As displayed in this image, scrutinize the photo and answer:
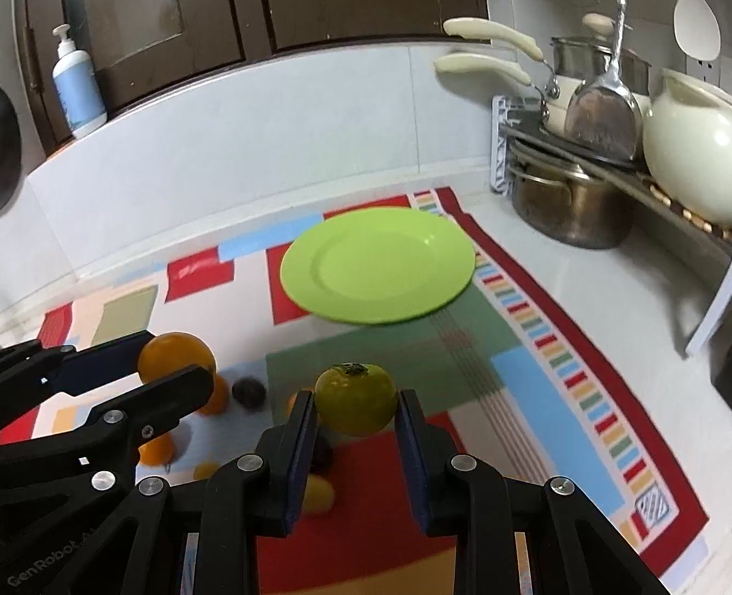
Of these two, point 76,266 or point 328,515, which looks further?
point 76,266

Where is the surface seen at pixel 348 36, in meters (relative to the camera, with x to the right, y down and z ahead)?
(-0.022, -0.383, 0.381)

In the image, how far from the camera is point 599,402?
220 mm

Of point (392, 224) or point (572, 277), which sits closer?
point (572, 277)

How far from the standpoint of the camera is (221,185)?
414mm

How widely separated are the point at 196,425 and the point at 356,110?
417mm

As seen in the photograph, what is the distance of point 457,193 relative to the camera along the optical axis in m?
0.51

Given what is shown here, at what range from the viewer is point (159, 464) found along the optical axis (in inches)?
8.20

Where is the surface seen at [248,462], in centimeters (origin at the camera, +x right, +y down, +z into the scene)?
(-2.9, 4.0, 7.1)

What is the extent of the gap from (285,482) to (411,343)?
0.23 metres

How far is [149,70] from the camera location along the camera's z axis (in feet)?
1.06

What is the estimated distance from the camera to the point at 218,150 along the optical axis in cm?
38.3

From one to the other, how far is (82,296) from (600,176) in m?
0.74

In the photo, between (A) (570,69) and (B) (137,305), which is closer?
(A) (570,69)

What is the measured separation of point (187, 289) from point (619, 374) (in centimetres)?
50.5

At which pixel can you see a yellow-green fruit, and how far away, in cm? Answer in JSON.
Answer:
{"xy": [356, 398], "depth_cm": 10.5}

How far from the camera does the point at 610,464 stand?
0.18 m

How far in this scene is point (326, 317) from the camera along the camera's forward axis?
0.31 meters
